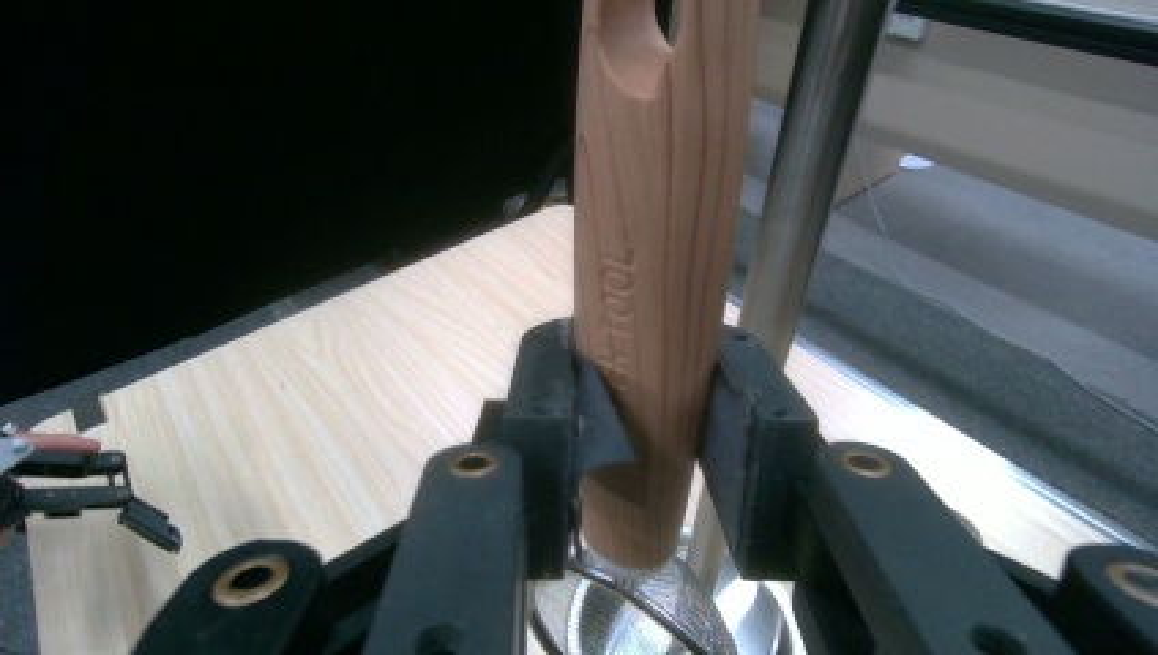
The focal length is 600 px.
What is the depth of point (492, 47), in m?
0.995
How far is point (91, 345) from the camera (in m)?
0.739
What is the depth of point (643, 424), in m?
0.092
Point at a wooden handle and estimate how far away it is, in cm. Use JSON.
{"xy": [665, 94], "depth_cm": 6.9}
